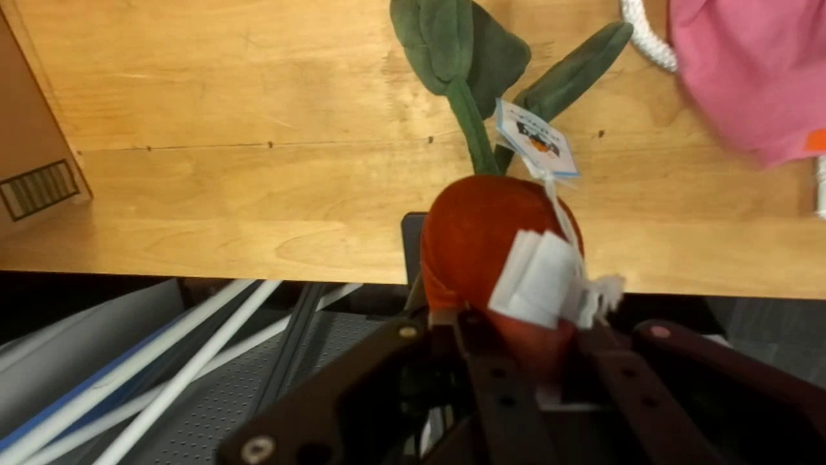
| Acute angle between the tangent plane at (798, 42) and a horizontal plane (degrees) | 39 deg |
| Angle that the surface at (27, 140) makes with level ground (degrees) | 90 deg |
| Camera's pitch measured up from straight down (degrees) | 30 deg |
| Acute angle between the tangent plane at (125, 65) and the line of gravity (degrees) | 90 deg |
